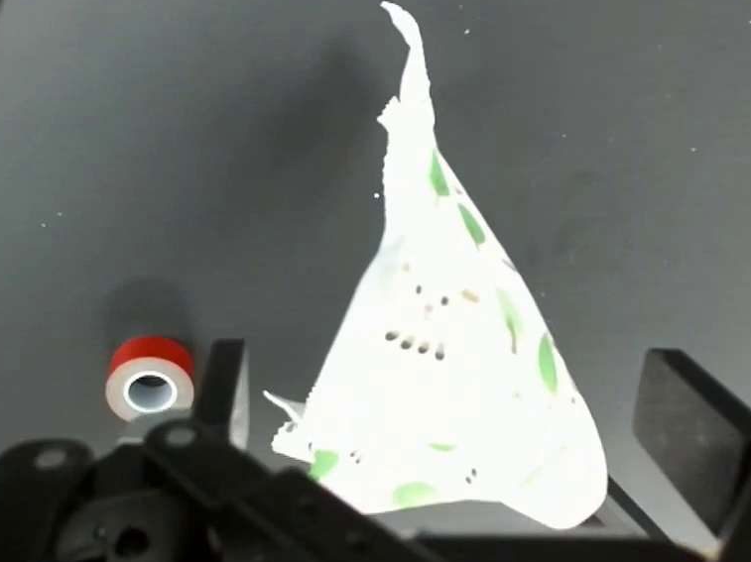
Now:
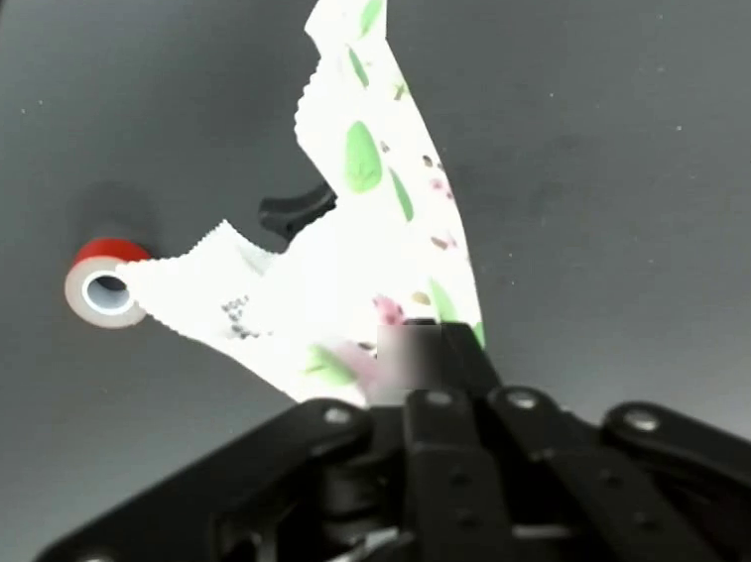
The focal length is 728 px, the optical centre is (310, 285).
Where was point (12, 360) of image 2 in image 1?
hidden
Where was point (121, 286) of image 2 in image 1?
[161, 383]
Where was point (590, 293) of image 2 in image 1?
[626, 318]
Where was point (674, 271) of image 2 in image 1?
[705, 284]
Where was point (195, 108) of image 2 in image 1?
[216, 199]
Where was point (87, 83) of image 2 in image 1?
[107, 190]
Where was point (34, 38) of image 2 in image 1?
[49, 155]
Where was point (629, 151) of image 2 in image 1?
[647, 177]
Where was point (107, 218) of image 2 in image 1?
[139, 317]
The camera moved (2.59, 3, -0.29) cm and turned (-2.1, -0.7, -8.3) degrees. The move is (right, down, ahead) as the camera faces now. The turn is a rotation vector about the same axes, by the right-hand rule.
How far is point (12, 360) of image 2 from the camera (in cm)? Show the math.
In image 1: hidden, so can't triangulate
Depth ≈ 50.3 cm
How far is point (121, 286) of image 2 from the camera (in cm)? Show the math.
In image 1: (161, 383)
Lens distortion: small
Corrected for the turn = (161, 383) rotated by (2.1, 0.7, 8.3) degrees = (160, 334)
Disparity in y = 334 − 286 = 48 px
Pixels from centre = 334 − 285 = 49 px
Depth = (focal length × move down − pixels from centre × move ahead) / disparity = (728 × 3 − 49 × (-0.29)) / 48 = (2184 − (-14.21)) / 48 = 2198.21 / 48 = 45.8 cm
